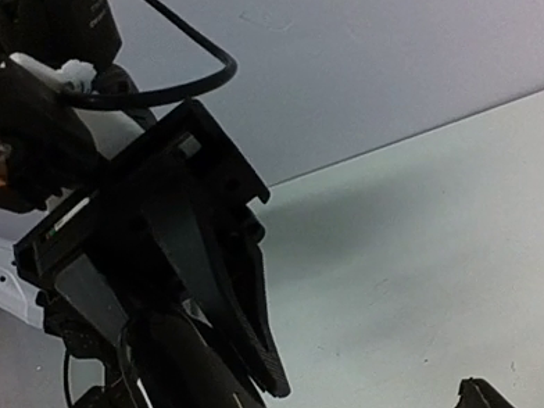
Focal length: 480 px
### Where along the depth axis is the spot at pixel (14, 38), counting from the camera?
Roughly 7.3 inches.

### Where along the depth axis is the spot at pixel (181, 239), counting from the camera?
Roughly 6.0 inches.

### Where along the depth axis is the spot at pixel (138, 394), counting from the camera?
Roughly 4.6 inches.

### Where along the depth axis is the spot at pixel (132, 147), counting from the camera?
Roughly 7.0 inches.

### Where along the depth axis is the spot at pixel (221, 301), counting from the camera?
Roughly 5.9 inches.

### Where along the depth axis is the spot at pixel (167, 56), counting from the camera?
Roughly 18.2 inches.

### What's the length of the vector from the spot at pixel (181, 239) to the spot at pixel (138, 9)?
Roughly 13.7 inches.

